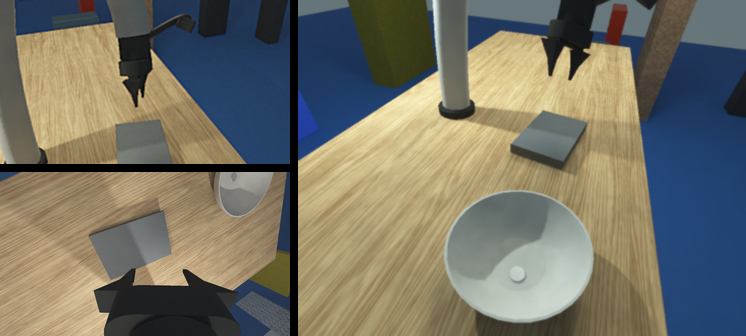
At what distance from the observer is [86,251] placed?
0.838 feet

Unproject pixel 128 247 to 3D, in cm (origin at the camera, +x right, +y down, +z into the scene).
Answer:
(-3.8, -1.4, 26.1)

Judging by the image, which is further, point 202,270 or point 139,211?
point 202,270

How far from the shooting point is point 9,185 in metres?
0.183

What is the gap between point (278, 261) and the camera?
117.9cm

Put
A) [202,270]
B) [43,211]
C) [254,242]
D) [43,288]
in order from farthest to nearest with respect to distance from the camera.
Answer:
[254,242] > [202,270] > [43,288] > [43,211]

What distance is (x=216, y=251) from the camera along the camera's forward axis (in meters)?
0.394

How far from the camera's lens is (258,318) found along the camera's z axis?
1696mm

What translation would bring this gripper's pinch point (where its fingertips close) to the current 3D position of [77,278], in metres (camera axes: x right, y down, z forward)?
(-0.178, 0.034, 0.108)

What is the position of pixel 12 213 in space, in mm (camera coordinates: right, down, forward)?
(-226, -69, 195)

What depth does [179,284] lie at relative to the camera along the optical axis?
1.284ft

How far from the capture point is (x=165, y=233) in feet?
0.917

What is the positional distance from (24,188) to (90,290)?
0.767 feet

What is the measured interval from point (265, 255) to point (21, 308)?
0.858 m

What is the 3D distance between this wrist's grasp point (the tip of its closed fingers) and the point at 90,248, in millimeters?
174

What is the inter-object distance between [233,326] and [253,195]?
406 millimetres

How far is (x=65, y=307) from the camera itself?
0.284m

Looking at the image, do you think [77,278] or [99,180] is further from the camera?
[77,278]

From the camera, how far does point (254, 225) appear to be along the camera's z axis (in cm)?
41.4

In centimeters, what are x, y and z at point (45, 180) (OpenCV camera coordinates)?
(-17.0, -12.5, 19.4)

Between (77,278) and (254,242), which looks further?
(254,242)

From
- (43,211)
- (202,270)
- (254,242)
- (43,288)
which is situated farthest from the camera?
(254,242)

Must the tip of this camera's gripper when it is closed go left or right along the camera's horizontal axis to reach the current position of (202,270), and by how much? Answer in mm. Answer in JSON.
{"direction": "right", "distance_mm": 182}

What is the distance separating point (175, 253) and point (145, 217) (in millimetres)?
147

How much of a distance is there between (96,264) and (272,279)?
1.950 meters

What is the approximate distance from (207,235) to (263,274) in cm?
167.1

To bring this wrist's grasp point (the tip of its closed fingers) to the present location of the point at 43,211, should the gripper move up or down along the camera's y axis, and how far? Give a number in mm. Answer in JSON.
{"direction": "up", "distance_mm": 100}
